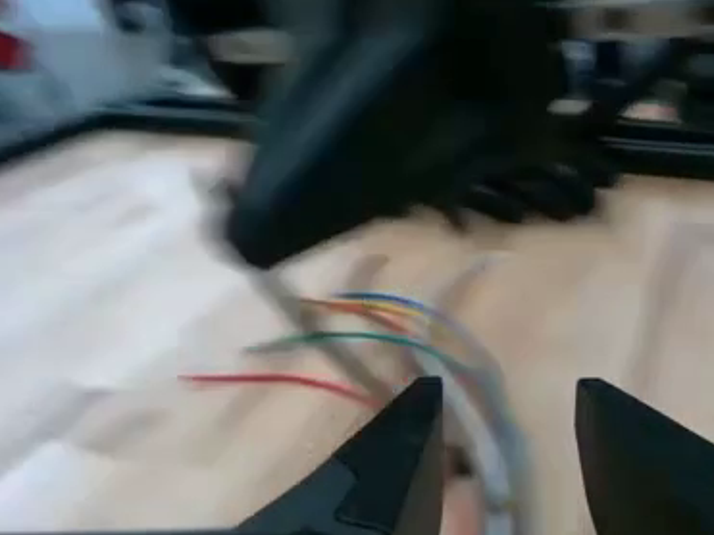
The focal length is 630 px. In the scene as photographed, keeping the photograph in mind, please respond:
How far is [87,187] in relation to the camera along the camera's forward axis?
0.584m

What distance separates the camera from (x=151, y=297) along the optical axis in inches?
15.48

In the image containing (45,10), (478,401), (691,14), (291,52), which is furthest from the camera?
(45,10)

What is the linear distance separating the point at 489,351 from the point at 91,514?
180 mm

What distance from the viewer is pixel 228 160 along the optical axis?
0.606 meters

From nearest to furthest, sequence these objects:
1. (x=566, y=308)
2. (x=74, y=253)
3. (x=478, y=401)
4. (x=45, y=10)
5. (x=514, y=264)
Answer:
(x=478, y=401) < (x=566, y=308) < (x=514, y=264) < (x=74, y=253) < (x=45, y=10)

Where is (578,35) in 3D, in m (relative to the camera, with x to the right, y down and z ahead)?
(0.051, -0.054, 0.139)

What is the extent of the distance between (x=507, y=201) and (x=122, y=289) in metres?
0.250

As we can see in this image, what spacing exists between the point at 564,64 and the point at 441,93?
0.032m

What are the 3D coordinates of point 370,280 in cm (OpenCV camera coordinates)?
(1.0, 0.8, 37.8)

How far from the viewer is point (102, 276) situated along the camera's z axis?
16.83 inches

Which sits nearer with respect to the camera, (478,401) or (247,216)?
(247,216)

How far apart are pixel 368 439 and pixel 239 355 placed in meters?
0.258

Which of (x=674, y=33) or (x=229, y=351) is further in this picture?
(x=229, y=351)

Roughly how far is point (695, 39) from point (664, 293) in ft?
0.749

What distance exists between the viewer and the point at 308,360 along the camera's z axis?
0.316 metres

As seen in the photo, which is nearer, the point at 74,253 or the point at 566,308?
the point at 566,308

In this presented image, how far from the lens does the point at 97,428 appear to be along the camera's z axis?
0.293 m

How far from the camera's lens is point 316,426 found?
272 millimetres

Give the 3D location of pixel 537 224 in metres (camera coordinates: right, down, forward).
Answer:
(0.124, -0.030, 0.415)

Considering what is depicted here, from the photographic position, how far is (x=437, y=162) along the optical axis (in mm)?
148

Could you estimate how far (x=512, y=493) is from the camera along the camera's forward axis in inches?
8.76

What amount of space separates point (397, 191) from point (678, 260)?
27.4 centimetres
